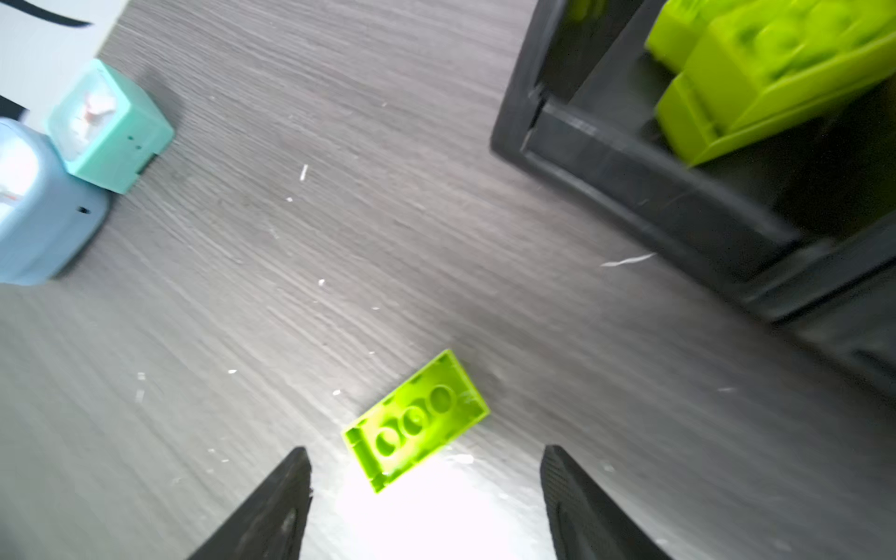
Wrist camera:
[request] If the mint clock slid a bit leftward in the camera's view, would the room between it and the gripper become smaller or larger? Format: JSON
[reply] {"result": "larger"}
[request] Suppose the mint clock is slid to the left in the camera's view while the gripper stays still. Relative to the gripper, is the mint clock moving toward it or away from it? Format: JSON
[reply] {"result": "away from it"}
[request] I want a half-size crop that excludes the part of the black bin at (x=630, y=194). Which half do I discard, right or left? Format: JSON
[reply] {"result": "right"}
